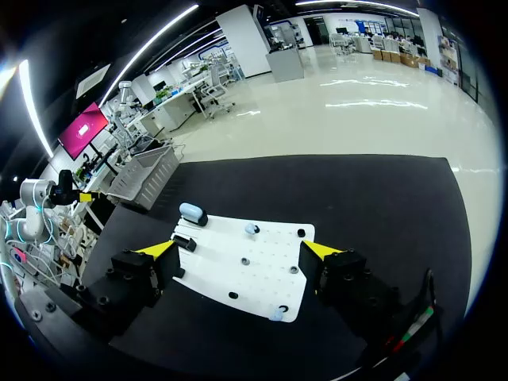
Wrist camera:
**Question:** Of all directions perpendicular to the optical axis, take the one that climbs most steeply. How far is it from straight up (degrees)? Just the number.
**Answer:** 46

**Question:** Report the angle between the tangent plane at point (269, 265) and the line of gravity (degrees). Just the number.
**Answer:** 90

